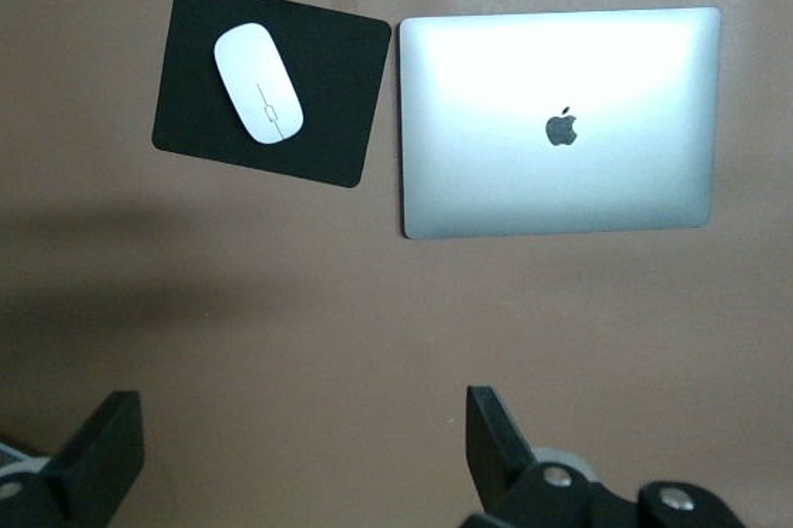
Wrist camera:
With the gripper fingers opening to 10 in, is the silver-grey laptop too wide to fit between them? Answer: No.
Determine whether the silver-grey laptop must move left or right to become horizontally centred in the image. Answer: Left.
